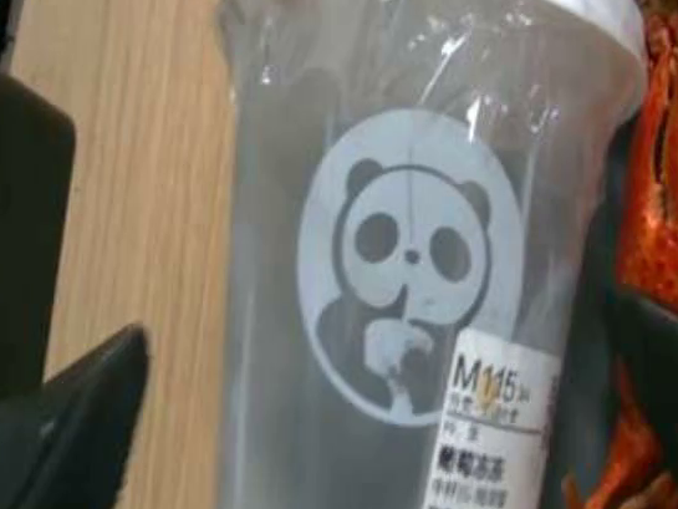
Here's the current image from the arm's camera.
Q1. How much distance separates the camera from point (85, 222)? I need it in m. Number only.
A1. 0.324

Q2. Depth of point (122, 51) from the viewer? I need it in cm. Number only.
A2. 33.4

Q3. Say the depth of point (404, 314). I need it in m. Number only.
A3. 0.105

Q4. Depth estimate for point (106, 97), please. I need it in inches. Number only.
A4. 13.2

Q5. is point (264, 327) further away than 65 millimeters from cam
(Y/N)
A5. Y.

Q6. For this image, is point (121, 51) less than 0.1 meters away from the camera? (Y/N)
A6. N.

